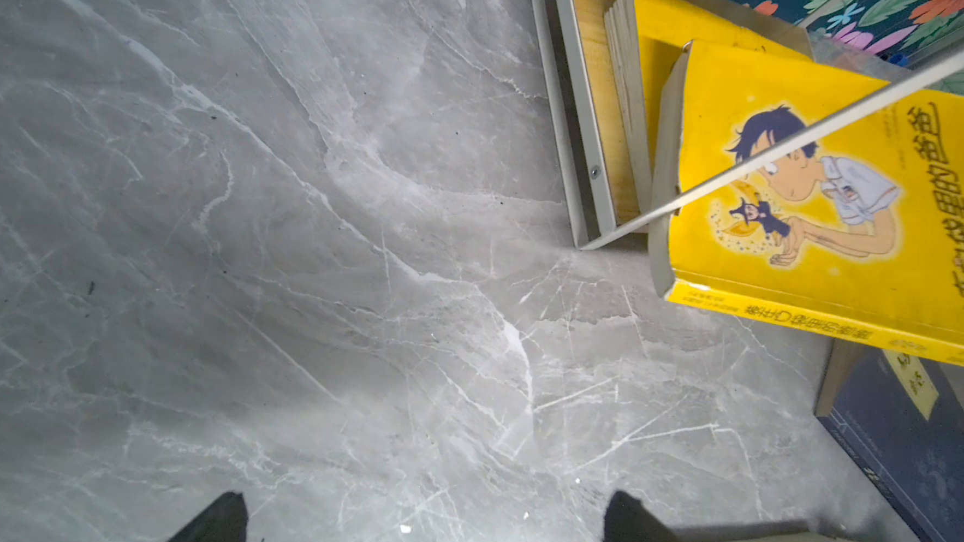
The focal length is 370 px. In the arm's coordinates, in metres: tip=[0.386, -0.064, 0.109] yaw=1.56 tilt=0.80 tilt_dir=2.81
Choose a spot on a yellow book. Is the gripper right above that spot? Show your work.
Yellow book: pixel (650, 22)
Spot straight below the gripper: (363, 470)
Gap right in the picture ≈ 0.159 m
Gap up in the picture ≈ 0.248 m
Picture right, in the arm's axes = (cos(yaw), sin(yaw)) = (cos(1.56), sin(1.56)) = (0.011, 1.000)
Picture up, in the arm's axes = (-sin(yaw), cos(yaw)) = (-1.000, 0.011)
Move = gap right × picture right + gap up × picture up = 0.159 × (0.011, 1.000) + 0.248 × (-1.000, 0.011) = (-0.246, 0.162) m
New position = tip + move = (0.386, -0.064) + (-0.246, 0.162) = (0.140, 0.098) m
Length of the move = √((-0.246)² + 0.162²) = 0.295 m
Lined up (within 0.02 m)? 0.295 ≥ 0.02, so no
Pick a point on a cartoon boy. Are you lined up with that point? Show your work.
Cartoon boy: pixel (854, 185)
Spot straight below the gripper: (363, 470)
Gap right in the picture ≈ 0.266 m
Gap up in the picture ≈ 0.144 m
Picture right, in the arm's axes = (cos(yaw), sin(yaw)) = (cos(1.56), sin(1.56)) = (0.011, 1.000)
Picture up, in the arm's axes = (-sin(yaw), cos(yaw)) = (-1.000, 0.011)
Move = gap right × picture right + gap up × picture up = 0.266 × (0.011, 1.000) + 0.144 × (-1.000, 0.011) = (-0.141, 0.268) m
New position = tip + move = (0.386, -0.064) + (-0.141, 0.268) = (0.245, 0.204) m
Length of the move = √((-0.141)² + 0.268²) = 0.303 m
Lined up (within 0.02 m)? 0.303 ≥ 0.02, so no
